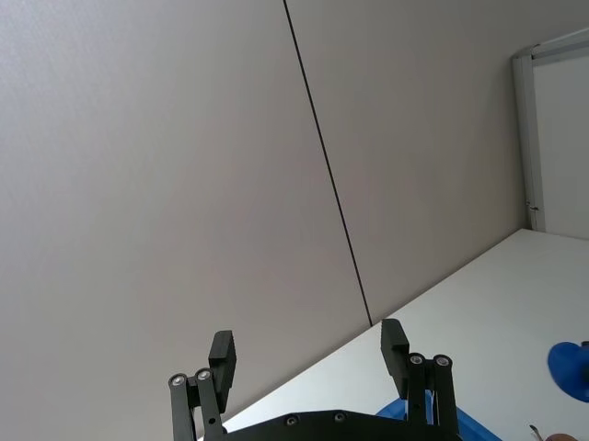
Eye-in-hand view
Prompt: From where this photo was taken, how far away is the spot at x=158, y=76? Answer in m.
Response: About 0.42 meters.

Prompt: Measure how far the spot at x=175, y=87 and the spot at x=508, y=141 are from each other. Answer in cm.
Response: About 63 centimeters.

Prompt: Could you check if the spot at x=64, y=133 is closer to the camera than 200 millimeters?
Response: No.

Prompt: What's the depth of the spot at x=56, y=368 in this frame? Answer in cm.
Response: About 41 centimeters.

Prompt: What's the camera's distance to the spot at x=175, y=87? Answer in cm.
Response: About 43 centimeters.

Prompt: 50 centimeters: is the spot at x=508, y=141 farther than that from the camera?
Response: Yes.

